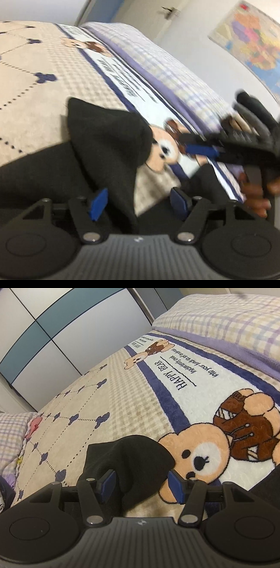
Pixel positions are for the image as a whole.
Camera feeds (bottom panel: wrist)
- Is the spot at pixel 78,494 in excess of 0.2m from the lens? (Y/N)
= N
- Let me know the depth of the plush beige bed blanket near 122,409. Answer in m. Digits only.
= 0.44
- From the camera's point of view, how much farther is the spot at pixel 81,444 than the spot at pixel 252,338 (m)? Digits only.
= 0.21
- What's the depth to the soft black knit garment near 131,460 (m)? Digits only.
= 0.23
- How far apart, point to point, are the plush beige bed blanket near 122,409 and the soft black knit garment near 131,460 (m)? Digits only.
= 0.23
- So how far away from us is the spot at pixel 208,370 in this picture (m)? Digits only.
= 0.35
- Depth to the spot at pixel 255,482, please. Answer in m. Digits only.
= 0.15
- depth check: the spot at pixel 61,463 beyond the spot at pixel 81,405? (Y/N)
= N
